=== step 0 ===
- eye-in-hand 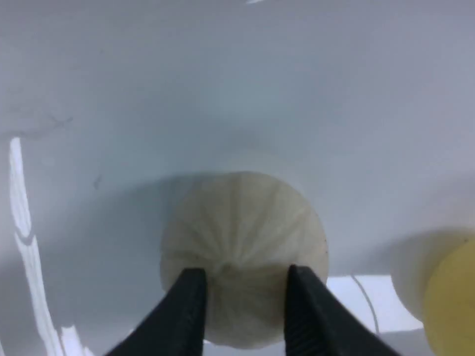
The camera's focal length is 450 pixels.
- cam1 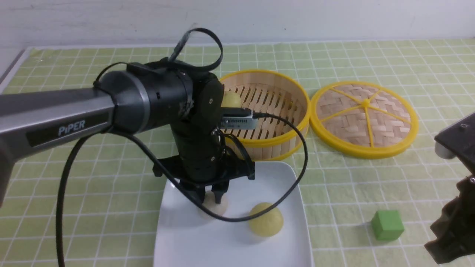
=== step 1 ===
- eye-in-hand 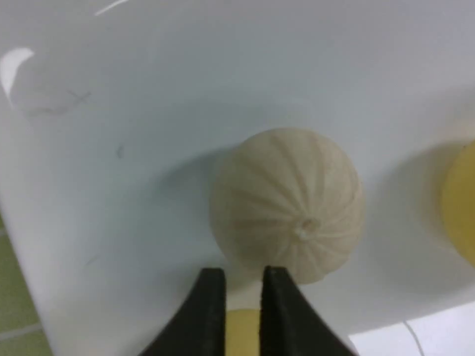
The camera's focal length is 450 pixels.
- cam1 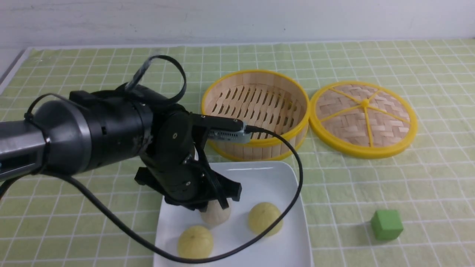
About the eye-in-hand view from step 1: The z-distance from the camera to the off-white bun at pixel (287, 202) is 0.129 meters.
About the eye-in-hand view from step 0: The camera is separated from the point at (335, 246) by 0.159 meters.
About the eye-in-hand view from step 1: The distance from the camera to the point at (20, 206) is 0.150 meters.
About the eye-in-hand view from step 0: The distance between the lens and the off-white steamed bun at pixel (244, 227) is 0.112 meters.
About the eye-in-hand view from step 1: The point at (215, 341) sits 0.085 meters from the camera.
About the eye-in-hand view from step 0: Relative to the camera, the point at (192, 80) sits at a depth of 0.139 meters.
